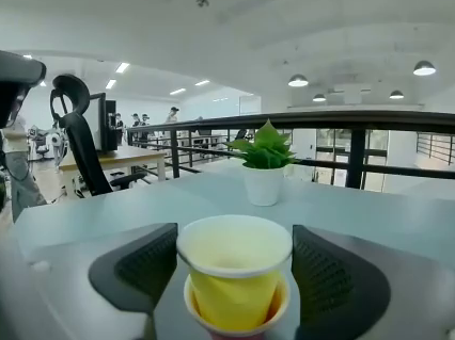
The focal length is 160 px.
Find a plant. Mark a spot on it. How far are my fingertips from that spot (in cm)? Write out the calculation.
Where the fingertips would meet: pixel (225, 223), depth ≈ 10.7 cm
Plant: pixel (268, 151), depth ≈ 36.5 cm
Forward = object depth - fingertip depth = 36.5 - 10.7 = 25.8 cm
Right of the fingertips ≈ 8.4 cm
Down from the fingertips ≈ -4.5 cm
Total distance = sqrt(forward^2 + right^2 + down^2) = sqrt(25.8^2 + 8.4^2 + (-4.5)^2) = 27.5 cm
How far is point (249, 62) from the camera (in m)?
4.944
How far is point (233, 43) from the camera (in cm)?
420.2
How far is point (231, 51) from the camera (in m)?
4.326
